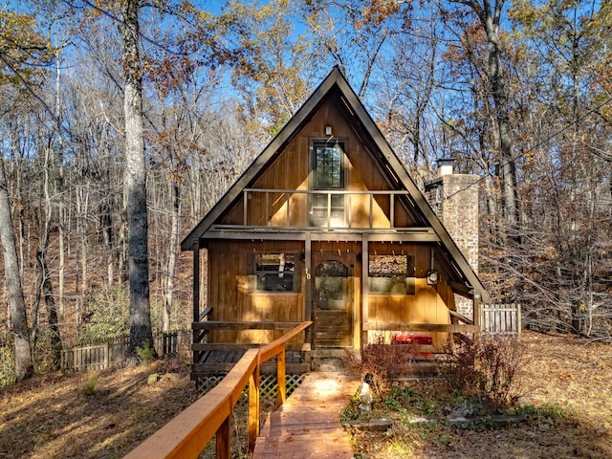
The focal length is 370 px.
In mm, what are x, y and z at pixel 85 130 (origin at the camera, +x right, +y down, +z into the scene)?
(-13797, -6195, 23125)

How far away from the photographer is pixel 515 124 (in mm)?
19656

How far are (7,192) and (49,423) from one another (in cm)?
780

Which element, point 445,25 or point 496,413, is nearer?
point 496,413

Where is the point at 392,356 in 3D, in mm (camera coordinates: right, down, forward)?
(1584, 2319, 6762)

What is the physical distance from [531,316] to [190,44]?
1681 centimetres

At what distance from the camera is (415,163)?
2331cm

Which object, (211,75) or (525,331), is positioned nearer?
(525,331)

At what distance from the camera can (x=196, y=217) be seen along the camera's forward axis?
22.7 m

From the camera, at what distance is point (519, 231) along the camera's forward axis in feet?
46.0

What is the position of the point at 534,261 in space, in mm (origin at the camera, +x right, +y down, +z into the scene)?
(8975, 1261, 14539)

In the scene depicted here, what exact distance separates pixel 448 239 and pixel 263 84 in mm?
16316

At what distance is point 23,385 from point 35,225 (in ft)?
50.7

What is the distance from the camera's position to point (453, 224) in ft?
37.4

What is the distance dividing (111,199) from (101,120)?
18.2 ft

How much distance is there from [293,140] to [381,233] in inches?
139

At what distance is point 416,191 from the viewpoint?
897cm

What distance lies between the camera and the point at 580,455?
5.15m

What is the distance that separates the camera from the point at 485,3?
16125 mm

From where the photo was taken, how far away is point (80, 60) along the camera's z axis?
21562mm

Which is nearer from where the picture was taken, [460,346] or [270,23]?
[460,346]

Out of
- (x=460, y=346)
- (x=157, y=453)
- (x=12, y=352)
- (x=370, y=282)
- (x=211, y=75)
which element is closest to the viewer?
(x=157, y=453)

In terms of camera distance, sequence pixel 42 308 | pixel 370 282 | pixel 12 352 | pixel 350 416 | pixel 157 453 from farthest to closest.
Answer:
pixel 42 308 > pixel 12 352 > pixel 370 282 > pixel 350 416 > pixel 157 453
